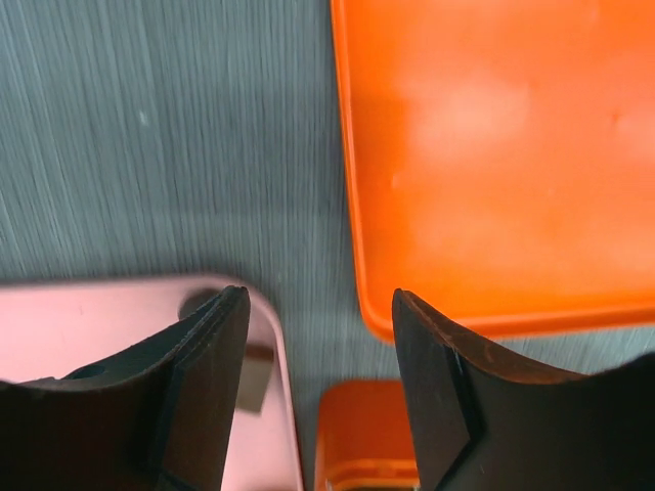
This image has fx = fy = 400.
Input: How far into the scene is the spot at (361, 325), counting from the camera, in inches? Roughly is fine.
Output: Somewhere near 8 in.
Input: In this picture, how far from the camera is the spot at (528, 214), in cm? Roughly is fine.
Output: It's about 18 cm away.
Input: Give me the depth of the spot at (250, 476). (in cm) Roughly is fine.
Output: I'd say 25 cm.
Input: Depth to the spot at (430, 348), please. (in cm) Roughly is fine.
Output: About 10 cm from the camera.
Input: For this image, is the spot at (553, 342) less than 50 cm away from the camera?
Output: Yes.
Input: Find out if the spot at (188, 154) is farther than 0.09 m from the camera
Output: Yes.
